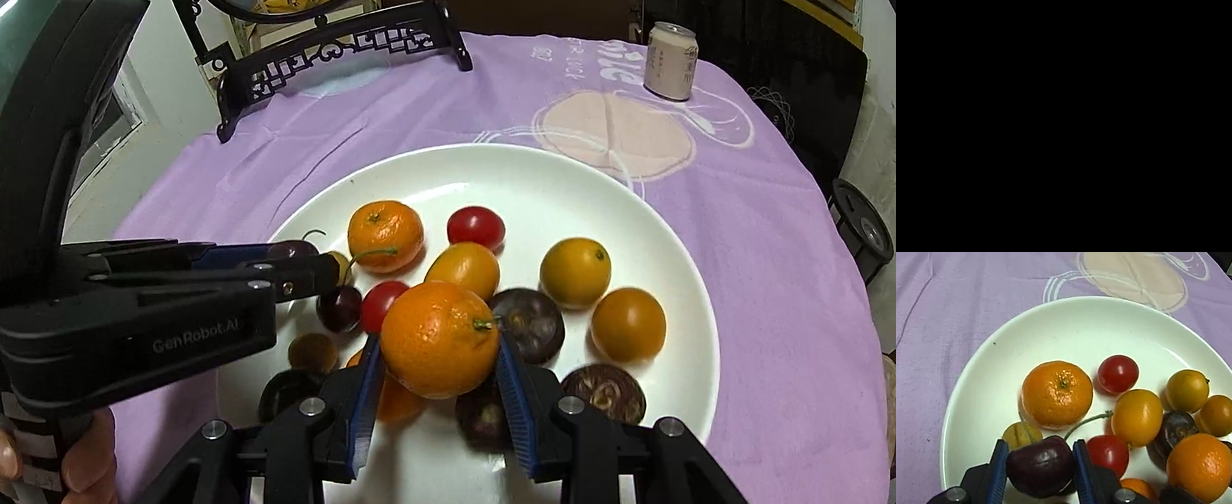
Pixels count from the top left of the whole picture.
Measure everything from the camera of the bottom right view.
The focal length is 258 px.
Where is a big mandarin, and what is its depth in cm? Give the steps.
Pixel: (1057, 394)
Opposite edges: (1021, 387), (1091, 403)
Size in pixels = √((1091 - 1021)² + (403 - 387)²) = 72 px
Real size ≈ 4.5 cm
Depth = focal length × real size / size in pixels = 258 × 4.5 / 72 = 16.1 cm
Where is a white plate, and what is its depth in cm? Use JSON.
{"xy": [971, 383], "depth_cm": 15.3}
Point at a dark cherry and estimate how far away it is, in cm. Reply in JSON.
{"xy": [1042, 471], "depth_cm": 10.4}
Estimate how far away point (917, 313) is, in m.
0.213
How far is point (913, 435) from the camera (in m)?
0.159
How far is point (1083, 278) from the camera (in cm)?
27.7
